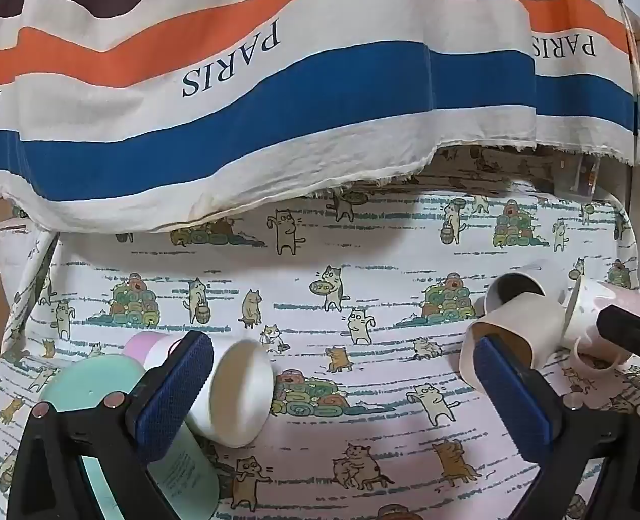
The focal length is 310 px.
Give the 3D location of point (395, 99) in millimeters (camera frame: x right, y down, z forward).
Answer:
(58, -125, 214)

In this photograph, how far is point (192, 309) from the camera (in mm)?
340

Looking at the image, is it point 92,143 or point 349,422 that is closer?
point 349,422

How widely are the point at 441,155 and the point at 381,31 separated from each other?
12.61 inches

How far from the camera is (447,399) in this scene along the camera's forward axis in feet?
0.746

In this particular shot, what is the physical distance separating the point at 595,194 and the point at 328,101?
1.728 feet

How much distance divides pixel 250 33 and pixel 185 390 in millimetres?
304

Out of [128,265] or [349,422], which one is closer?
[349,422]

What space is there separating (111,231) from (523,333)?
14.56 inches

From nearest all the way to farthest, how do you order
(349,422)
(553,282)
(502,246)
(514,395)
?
(514,395)
(349,422)
(553,282)
(502,246)

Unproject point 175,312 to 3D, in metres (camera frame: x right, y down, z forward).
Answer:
(-0.172, 0.064, 0.337)

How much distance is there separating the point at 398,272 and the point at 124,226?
30.1 cm

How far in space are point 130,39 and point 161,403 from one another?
1.246 ft

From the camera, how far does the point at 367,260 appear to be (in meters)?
0.350

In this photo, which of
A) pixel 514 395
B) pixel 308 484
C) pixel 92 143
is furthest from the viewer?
pixel 92 143

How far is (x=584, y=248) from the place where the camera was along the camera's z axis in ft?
1.183

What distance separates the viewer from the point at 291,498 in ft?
0.488

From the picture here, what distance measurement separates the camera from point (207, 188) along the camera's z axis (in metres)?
0.249

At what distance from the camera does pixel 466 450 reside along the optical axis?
17.2 cm

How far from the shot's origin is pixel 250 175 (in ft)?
0.761

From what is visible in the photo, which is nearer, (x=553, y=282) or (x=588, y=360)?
(x=588, y=360)

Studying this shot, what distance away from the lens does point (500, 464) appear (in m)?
0.152

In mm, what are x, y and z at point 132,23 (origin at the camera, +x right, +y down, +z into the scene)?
(-231, -272, 236)
